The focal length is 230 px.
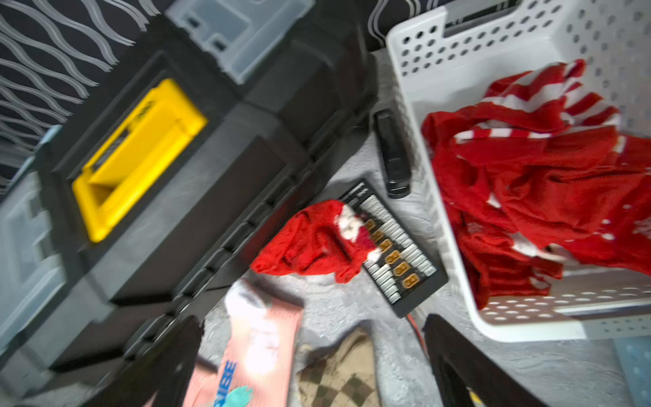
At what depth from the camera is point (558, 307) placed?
18.1 cm

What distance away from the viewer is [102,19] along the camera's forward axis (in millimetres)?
318

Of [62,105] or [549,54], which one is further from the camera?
[62,105]

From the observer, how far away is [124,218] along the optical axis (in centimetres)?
17.1

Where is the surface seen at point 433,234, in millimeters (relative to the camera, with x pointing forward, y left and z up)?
(267, -138, -38)

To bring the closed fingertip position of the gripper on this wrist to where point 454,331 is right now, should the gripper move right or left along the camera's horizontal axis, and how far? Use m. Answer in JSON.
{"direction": "right", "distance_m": 0.048}

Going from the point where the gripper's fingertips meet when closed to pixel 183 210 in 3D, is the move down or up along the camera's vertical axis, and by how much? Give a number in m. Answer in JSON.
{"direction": "up", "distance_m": 0.043}

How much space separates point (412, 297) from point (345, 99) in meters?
0.201

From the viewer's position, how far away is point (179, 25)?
0.207m

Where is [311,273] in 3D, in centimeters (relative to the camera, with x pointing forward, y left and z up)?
(26.1, 0.5, -7.8)

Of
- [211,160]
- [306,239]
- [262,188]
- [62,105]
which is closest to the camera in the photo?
[211,160]

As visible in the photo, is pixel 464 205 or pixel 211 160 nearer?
pixel 211 160

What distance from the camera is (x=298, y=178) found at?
225mm

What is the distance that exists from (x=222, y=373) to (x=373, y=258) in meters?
0.230

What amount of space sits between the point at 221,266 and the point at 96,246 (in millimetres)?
96

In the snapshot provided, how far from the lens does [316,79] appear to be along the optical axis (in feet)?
0.575

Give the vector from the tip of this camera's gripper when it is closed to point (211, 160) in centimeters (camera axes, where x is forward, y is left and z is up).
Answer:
(7.3, 7.8, 7.8)

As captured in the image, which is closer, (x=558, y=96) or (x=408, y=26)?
(x=558, y=96)

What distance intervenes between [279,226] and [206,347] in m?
0.197

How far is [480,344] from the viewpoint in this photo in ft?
0.766

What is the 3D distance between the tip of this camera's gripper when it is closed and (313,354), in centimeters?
22.1

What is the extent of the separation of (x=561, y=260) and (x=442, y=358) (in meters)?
0.198

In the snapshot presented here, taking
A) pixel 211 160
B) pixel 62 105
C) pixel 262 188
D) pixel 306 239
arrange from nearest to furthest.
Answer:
pixel 211 160, pixel 262 188, pixel 306 239, pixel 62 105

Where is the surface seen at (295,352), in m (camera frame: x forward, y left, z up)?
(0.284, 0.025, -0.178)

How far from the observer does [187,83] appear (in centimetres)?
18.6

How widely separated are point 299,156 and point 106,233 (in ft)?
0.522

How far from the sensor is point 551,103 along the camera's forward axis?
0.184 meters
